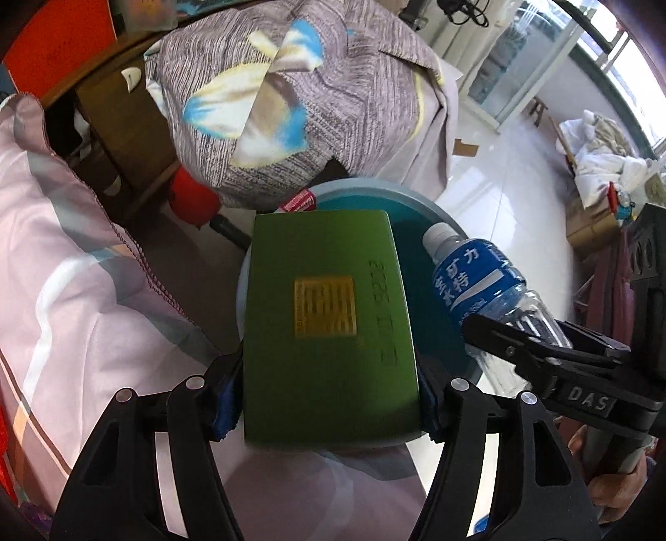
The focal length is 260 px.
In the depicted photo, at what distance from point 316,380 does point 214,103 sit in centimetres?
24.2

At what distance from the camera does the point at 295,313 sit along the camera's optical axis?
0.288ft

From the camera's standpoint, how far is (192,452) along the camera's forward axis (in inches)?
1.77

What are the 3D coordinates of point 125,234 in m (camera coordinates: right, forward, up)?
(-0.155, 0.153, 0.027)

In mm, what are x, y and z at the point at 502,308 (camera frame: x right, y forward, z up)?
(106, 127, -23)

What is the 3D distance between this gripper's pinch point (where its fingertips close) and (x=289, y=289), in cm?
5.0

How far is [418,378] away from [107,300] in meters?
0.147

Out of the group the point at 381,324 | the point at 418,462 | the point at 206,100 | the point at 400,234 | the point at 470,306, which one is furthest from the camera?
the point at 418,462

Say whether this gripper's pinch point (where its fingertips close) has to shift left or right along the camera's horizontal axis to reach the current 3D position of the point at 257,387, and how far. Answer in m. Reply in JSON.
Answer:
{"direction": "left", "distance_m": 0.022}

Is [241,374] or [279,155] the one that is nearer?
[241,374]

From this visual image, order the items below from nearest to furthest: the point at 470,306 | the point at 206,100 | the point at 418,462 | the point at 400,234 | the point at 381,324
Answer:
the point at 381,324 < the point at 470,306 < the point at 206,100 < the point at 400,234 < the point at 418,462

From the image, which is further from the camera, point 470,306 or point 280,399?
point 470,306

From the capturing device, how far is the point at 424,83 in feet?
0.861

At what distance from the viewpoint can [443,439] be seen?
0.061 m

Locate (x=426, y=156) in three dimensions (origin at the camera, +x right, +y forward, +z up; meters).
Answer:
(0.168, 0.373, 0.189)

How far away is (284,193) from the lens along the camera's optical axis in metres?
0.226

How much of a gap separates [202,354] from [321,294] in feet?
0.281

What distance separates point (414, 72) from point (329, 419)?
0.376m

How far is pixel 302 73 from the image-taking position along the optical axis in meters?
0.161

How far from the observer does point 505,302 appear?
127 millimetres

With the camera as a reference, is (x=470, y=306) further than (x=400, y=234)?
No

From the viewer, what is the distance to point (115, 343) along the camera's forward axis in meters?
0.085

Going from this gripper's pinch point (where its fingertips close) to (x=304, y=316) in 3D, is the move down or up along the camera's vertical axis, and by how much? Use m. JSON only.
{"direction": "up", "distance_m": 0.019}

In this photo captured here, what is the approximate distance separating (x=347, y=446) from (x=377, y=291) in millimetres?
56

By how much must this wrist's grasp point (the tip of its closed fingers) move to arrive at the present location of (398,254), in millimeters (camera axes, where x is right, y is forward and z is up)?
(87, 163, 53)

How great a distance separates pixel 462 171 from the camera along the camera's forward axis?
0.897 metres

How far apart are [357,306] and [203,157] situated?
0.196 m
